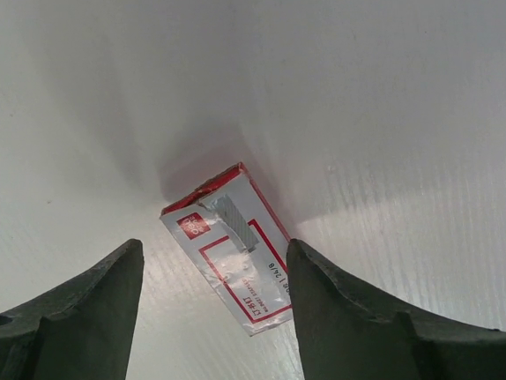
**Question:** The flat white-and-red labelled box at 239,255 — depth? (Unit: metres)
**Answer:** Approximately 0.156 m.

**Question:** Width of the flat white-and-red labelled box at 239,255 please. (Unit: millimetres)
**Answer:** Approximately 40 mm.

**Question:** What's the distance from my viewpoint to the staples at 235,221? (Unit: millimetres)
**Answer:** Approximately 151 mm.

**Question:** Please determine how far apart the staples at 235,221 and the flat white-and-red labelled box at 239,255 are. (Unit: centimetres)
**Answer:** Approximately 1.5 cm.

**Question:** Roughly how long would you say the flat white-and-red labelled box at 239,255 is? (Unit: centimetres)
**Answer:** Approximately 7.1 cm.

